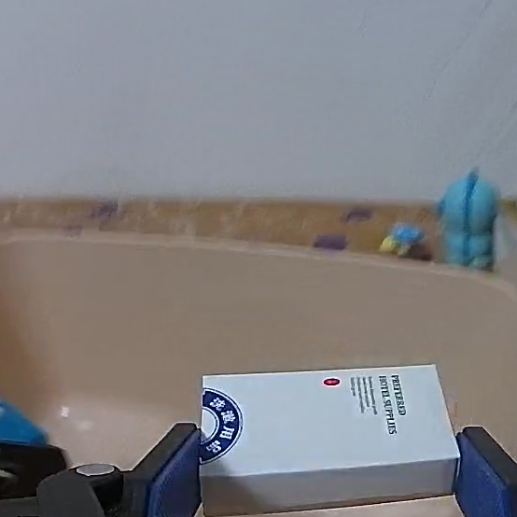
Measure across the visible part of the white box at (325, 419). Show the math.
Actual size ≈ 2.8 cm
Opposite edges: (323, 370), (331, 506)
Size in the image = √((331 − 323)² + (506 − 370)²) = 136 px
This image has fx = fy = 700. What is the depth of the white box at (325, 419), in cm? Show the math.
Distance = focal length × actual size / size in the image = 700 × 2.8 / 136 = 14.4 cm
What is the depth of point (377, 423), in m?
0.135
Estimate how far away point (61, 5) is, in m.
0.588
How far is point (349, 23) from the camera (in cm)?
54.7
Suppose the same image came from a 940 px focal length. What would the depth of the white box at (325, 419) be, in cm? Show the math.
Distance = focal length × actual size / size in the image = 940 × 2.8 / 136 = 19.4 cm
